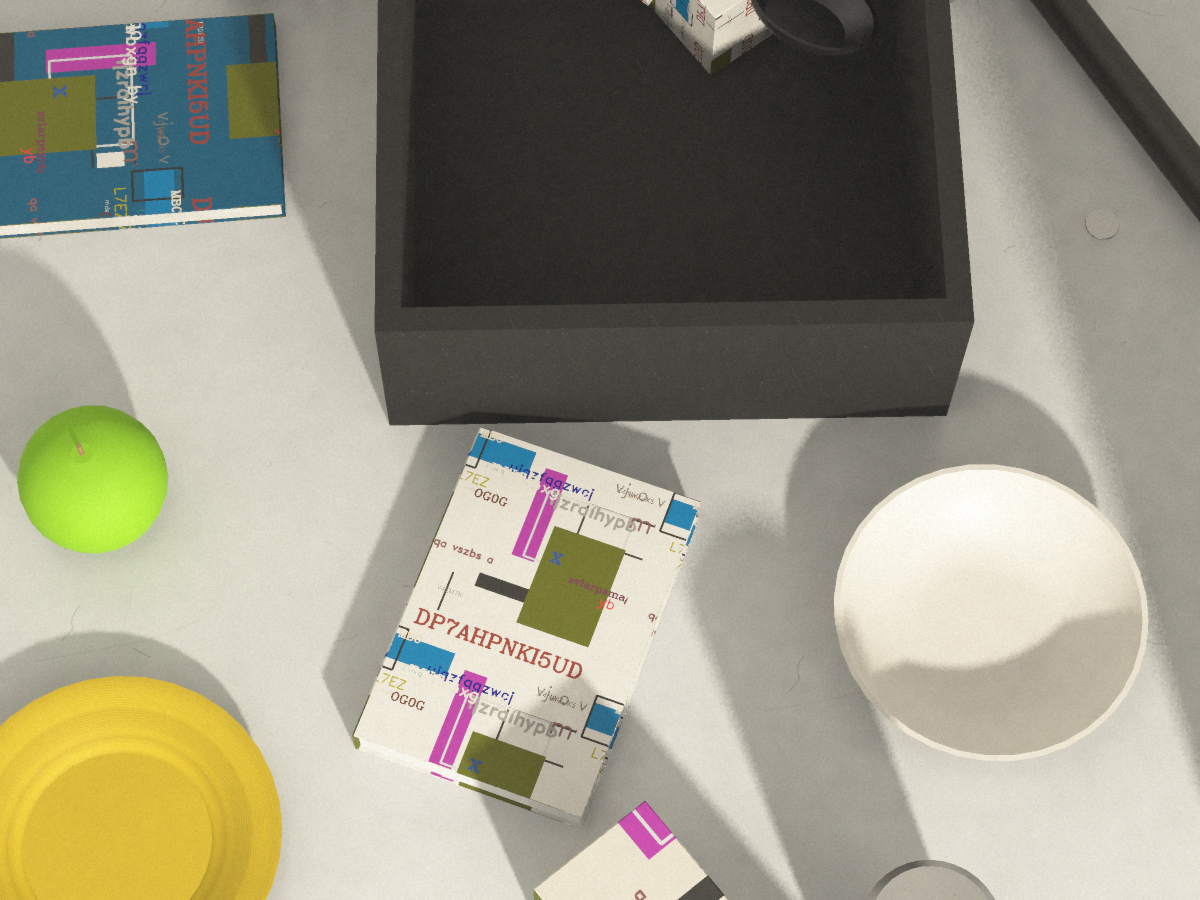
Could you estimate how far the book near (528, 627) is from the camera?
The distance between the camera and the book near (528, 627) comes out to 1.48m.
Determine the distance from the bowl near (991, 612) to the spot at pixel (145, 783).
The straight-line distance between the bowl near (991, 612) and the spot at pixel (145, 783) is 0.45m.
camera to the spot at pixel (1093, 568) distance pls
The spot at pixel (1093, 568) is at a depth of 1.50m.
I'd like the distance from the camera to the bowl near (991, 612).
Looking through the camera, the bowl near (991, 612) is about 1.50m away.
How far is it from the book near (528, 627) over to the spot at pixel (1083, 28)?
Between the book near (528, 627) and the spot at pixel (1083, 28), the distance is 0.47m.
